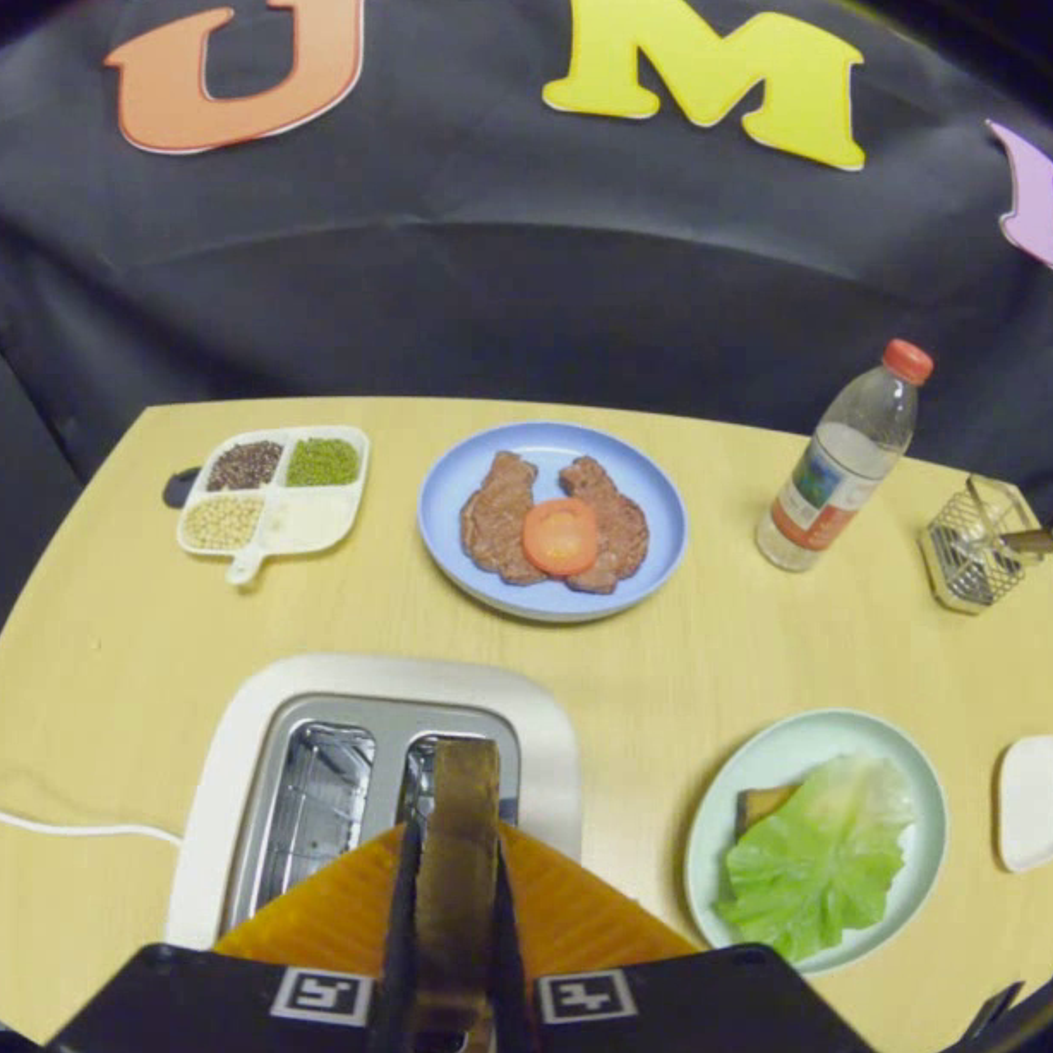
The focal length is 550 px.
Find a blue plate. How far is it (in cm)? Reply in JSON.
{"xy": [445, 477], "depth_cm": 44.0}
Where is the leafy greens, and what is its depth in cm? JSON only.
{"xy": [822, 854], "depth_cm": 23.3}
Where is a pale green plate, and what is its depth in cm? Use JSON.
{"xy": [899, 760], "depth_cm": 27.2}
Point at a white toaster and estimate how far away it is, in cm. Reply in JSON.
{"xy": [547, 709], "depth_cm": 16.8}
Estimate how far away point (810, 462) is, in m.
0.328
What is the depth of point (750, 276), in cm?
45.7
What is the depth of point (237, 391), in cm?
63.7
